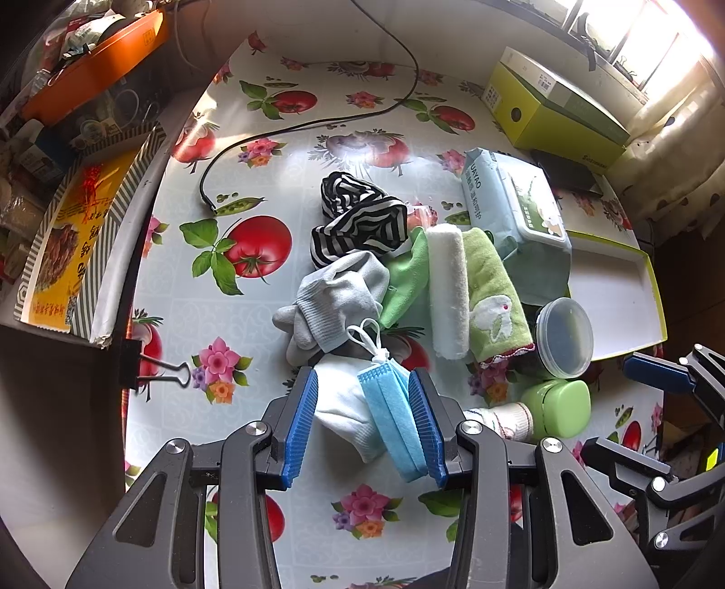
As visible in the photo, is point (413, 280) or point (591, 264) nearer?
point (413, 280)

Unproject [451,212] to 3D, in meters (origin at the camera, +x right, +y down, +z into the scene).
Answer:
(0.101, -0.101, 0.284)

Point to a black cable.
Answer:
(323, 122)

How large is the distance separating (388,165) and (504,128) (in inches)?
9.88

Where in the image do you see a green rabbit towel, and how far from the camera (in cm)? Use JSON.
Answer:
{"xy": [494, 299], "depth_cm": 20.3}

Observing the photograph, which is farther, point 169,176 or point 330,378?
point 169,176

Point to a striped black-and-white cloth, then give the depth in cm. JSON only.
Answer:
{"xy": [358, 220], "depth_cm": 22.7}

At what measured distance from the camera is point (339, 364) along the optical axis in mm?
206

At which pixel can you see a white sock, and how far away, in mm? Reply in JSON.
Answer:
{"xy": [342, 410], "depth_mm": 182}

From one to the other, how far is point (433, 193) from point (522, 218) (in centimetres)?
11.1

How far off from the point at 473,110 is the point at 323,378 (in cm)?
47.6

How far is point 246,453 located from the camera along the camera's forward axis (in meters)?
0.066

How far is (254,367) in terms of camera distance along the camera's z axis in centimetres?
22.0

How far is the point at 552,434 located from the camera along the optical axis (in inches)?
6.76

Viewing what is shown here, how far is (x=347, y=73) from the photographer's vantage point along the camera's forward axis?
36.5cm

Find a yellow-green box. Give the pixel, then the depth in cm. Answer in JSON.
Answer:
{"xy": [553, 109], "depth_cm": 25.5}

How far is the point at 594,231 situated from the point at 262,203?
1.549 ft

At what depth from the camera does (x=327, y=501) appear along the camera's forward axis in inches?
7.53

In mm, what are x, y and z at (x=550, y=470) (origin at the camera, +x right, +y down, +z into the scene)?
(53, 46, 53)

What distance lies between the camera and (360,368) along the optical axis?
20.8 centimetres

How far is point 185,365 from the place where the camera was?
21.3cm

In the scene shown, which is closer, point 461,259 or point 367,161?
point 461,259

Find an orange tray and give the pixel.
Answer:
(91, 68)
